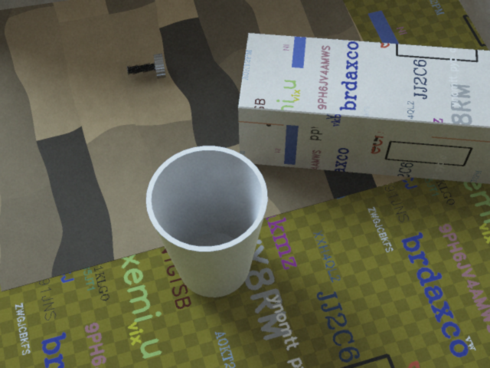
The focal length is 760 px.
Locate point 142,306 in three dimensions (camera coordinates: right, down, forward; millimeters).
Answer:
(-70, 83, 515)

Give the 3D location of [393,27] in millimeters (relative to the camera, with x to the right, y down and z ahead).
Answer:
(125, -132, 640)

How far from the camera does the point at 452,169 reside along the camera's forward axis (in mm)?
548

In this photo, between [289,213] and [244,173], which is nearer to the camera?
[244,173]

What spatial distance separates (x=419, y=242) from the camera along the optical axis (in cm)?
53.7

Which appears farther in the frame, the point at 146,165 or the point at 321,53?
the point at 146,165

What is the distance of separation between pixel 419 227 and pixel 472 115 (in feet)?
0.292

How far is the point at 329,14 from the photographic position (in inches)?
25.45

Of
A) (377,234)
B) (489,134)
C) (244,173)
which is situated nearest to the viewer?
(244,173)

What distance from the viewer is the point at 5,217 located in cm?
55.0

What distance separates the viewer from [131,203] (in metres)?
0.555

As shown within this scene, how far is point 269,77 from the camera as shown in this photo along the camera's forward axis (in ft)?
1.717

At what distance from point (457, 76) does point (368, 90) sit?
6.3cm

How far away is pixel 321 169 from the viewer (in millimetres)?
566

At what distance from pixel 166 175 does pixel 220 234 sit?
0.088 metres

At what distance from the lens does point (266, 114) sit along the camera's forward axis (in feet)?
1.688

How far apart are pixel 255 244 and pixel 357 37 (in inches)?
9.57
